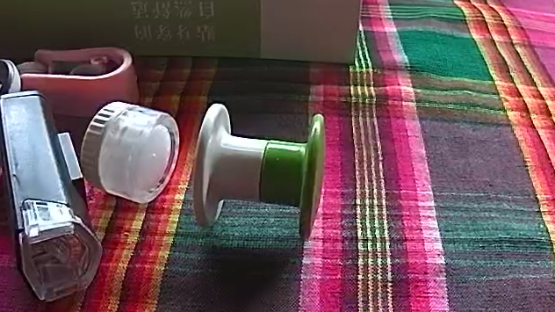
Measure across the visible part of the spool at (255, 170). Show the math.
Physical span ≈ 3.2 cm
Edges: (195, 164), (322, 177)
Apparent span = √((322 − 195)² + (177 − 164)²) = 128 px
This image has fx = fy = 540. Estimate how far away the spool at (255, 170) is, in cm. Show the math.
Distance from the camera = focal length × physical span ÷ apparent span = 540 × 3.2 ÷ 128 = 13.5 cm
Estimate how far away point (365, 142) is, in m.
0.178
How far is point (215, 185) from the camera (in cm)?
13.6
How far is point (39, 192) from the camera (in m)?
0.128
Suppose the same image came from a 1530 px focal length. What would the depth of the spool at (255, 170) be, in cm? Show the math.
Distance from the camera = focal length × physical span ÷ apparent span = 1530 × 3.2 ÷ 128 = 38.2 cm
